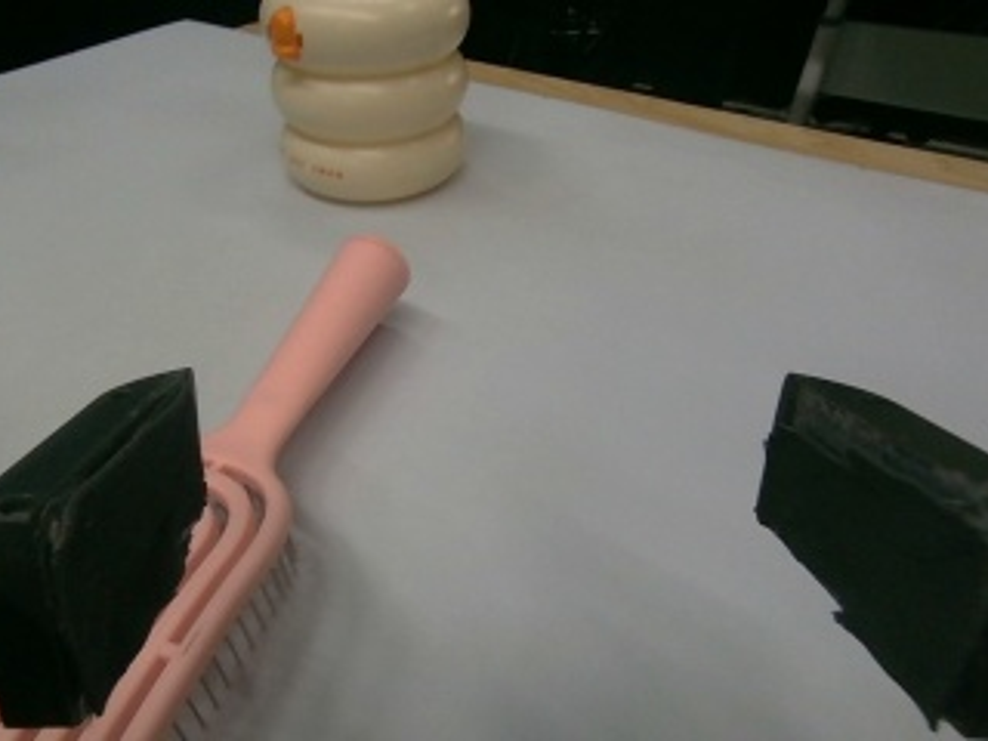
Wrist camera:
How much is the width of the handle? Report lengths in centimetres. Digits only. 2.1
Depth to the hairbrush at pixel [239, 563], please. Report lengths in centimetres. Digits only. 16.5
